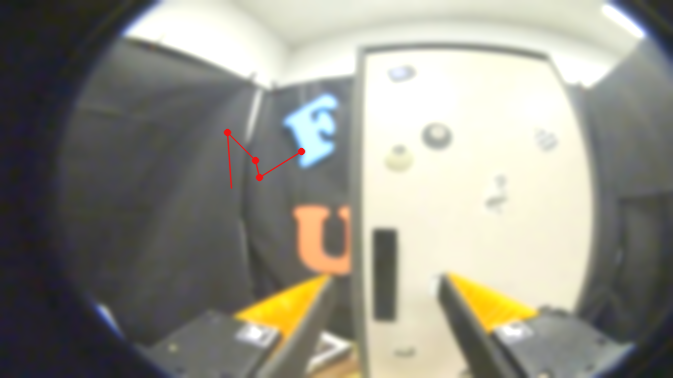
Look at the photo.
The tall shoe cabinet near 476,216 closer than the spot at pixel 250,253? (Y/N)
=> Y
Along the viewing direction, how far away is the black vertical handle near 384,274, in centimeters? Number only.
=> 29.5
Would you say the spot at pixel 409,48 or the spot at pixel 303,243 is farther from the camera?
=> spot at pixel 303,243
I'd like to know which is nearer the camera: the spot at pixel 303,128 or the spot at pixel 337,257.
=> spot at pixel 337,257
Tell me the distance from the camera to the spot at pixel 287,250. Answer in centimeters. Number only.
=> 95.6
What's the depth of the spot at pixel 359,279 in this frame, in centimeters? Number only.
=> 30.8
